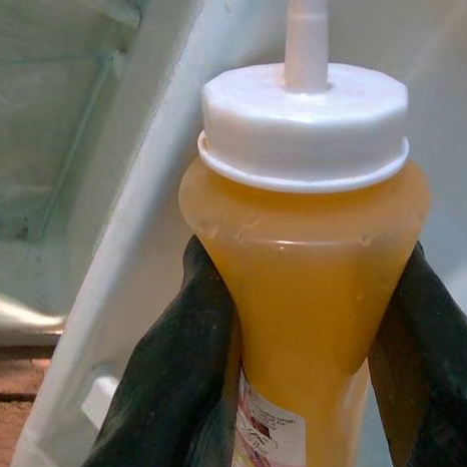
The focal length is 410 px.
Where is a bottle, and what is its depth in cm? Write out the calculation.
Pixel: (305, 199)
Edges: (213, 259), (423, 221)
Apparent size = sqrt((423 - 213)**2 + (259 - 221)**2) = 213 px
Real size ~ 3.4 cm
Distance = focal length * real size / apparent size = 410 * 3.4 / 213 = 6.5 cm
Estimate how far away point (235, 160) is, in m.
0.06
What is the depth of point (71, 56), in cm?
25.7
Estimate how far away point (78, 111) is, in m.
0.28
